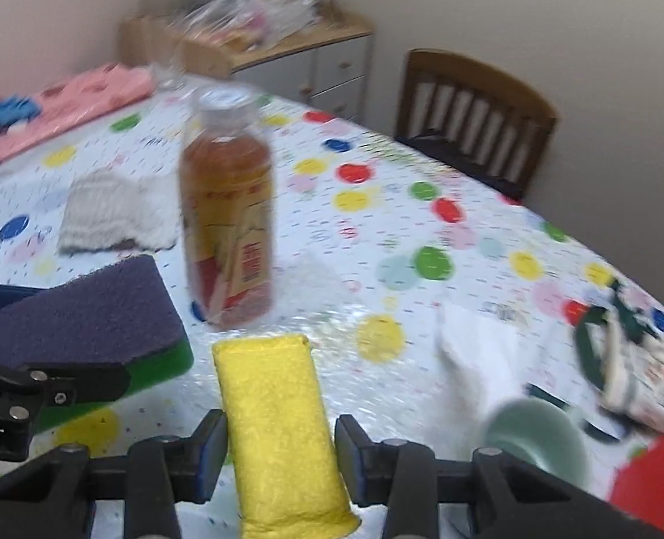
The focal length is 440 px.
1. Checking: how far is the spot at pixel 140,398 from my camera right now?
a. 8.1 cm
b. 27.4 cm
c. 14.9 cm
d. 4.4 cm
b
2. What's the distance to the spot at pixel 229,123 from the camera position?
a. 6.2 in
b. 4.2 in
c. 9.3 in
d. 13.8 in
c
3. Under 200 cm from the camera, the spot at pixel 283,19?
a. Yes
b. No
a
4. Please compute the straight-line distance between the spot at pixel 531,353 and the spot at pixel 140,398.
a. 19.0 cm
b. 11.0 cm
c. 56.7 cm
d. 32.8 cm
d
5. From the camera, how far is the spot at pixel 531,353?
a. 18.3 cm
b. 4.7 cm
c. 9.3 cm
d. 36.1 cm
d
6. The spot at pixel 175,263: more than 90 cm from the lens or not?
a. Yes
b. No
b
